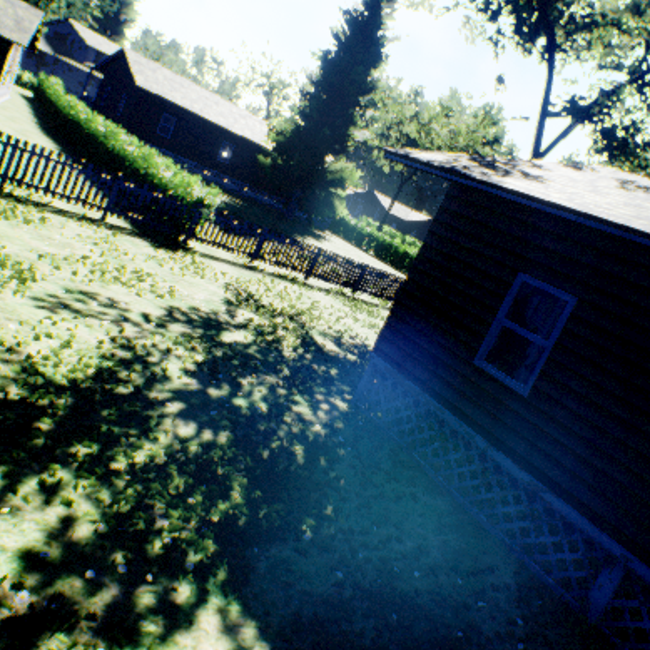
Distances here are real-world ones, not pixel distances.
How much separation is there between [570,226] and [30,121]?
105ft

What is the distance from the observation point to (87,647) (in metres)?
3.84

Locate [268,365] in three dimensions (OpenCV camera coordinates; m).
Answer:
(-1.05, 0.73, 10.30)

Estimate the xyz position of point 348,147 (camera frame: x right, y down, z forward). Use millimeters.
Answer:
(1902, -14086, 41408)

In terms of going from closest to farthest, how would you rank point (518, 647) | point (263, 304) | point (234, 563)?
point (234, 563), point (518, 647), point (263, 304)

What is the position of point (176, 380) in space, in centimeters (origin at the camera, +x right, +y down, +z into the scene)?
(-216, 78, 812)

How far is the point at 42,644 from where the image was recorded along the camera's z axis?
3787 millimetres

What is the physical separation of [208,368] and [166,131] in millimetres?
46151

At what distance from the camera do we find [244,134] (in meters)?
41.9

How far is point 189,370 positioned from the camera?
8.63m

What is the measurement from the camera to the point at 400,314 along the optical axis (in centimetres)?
966

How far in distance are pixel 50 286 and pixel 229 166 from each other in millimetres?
36174

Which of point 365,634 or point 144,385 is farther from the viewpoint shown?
point 144,385

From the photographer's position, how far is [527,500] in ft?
24.5

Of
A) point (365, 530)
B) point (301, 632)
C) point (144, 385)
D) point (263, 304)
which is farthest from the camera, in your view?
point (263, 304)

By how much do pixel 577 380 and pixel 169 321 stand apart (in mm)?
7100

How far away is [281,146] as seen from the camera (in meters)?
41.6

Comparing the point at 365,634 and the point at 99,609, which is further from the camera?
the point at 365,634

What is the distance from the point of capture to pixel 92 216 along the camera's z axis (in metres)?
15.5

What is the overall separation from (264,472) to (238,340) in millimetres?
4572

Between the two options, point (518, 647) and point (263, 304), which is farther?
point (263, 304)

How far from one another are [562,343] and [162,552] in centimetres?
556

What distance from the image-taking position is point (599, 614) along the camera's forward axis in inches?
255
